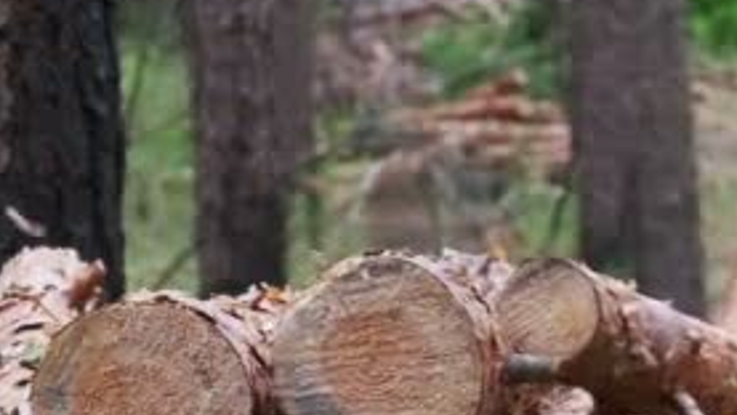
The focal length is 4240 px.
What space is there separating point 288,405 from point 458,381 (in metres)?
0.30

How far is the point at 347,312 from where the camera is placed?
702 centimetres

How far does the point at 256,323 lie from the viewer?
307 inches

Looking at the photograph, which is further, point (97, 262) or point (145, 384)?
point (97, 262)

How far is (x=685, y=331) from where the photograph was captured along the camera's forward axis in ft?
28.1

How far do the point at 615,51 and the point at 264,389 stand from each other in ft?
44.6

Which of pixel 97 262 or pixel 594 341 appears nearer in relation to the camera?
pixel 594 341

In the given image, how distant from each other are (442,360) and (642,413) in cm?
160

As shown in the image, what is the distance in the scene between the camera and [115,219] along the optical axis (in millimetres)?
12803

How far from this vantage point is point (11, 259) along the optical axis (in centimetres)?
1158

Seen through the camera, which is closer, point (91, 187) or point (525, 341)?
point (525, 341)

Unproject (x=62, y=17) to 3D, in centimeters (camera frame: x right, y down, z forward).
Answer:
(-88, -55, 1228)

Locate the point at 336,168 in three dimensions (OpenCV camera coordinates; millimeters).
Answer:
(-208, -251, 27606)

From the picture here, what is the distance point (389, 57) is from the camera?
3797 centimetres

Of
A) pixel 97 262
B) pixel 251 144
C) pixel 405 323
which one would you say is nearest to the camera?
pixel 405 323

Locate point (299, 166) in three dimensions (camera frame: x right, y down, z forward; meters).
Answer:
(-0.38, -0.23, 23.30)

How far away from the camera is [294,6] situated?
2604 centimetres

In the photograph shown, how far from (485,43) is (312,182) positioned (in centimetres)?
1314

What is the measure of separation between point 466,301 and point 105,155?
573 centimetres

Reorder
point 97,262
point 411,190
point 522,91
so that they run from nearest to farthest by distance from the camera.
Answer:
point 97,262, point 411,190, point 522,91

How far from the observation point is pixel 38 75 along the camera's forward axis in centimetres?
1224

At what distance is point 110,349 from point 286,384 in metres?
0.34

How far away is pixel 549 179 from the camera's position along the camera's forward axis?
28459mm
